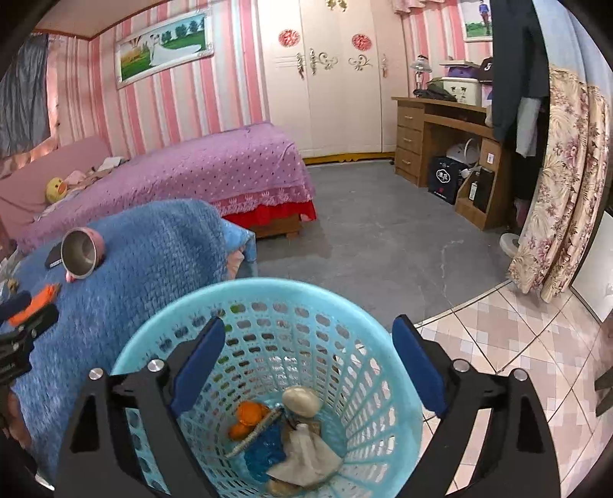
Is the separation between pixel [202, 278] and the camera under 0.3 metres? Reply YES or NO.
NO
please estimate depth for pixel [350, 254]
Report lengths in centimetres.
Depth: 107.4 centimetres.
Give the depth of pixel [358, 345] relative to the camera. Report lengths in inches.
7.4 inches from the camera.
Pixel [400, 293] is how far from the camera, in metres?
Looks like 0.845 metres.
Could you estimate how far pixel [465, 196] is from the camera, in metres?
It's 1.301 metres away.
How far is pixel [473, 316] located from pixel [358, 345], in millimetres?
About 783 millimetres, straight-line.
